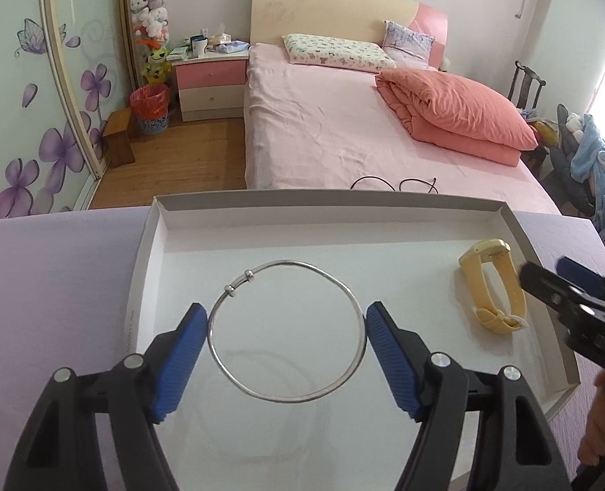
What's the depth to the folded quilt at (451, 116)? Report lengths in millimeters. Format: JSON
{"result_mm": 800}
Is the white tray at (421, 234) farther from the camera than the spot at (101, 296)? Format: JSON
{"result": true}
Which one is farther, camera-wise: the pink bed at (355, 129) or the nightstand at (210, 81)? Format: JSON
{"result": "nightstand"}
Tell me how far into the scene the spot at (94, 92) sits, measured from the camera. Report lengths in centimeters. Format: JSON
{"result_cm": 97}
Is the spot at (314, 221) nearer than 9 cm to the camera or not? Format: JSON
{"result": false}
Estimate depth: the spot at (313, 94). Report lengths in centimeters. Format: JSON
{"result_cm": 103}
